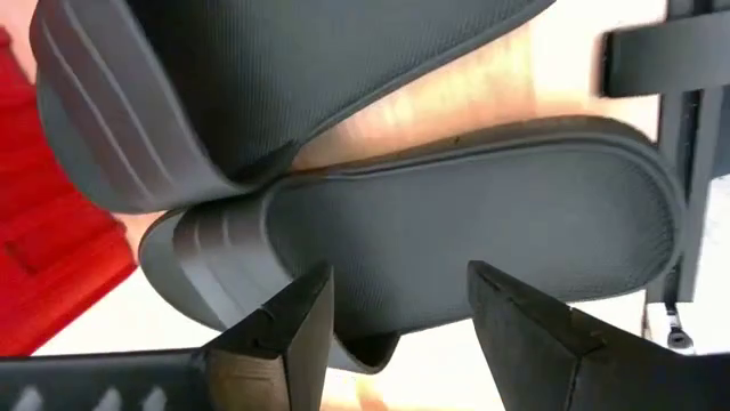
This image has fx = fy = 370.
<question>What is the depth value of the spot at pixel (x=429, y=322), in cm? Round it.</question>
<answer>21</answer>
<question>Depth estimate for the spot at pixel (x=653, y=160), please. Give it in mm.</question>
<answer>143</answer>
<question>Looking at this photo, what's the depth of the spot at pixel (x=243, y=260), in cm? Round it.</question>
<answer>16</answer>
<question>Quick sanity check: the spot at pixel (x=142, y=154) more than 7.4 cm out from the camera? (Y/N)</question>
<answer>Y.</answer>
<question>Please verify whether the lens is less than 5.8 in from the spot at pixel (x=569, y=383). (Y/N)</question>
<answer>Y.</answer>
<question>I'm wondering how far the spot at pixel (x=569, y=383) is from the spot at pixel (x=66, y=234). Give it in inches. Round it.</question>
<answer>11</answer>
